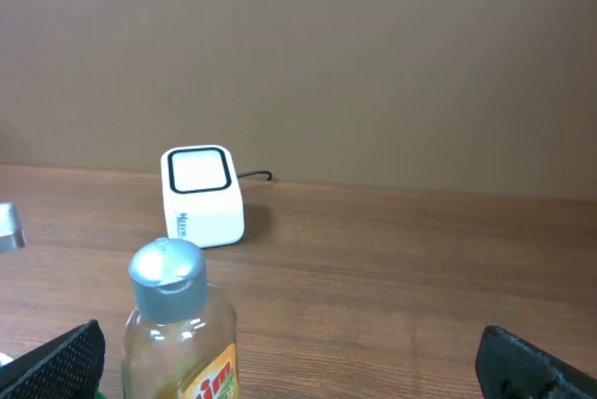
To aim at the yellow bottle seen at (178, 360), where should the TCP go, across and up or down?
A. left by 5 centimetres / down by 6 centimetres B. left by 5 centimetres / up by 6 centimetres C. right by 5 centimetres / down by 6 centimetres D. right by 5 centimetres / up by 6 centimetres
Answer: A
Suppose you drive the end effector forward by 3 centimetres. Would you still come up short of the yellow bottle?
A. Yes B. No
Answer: A
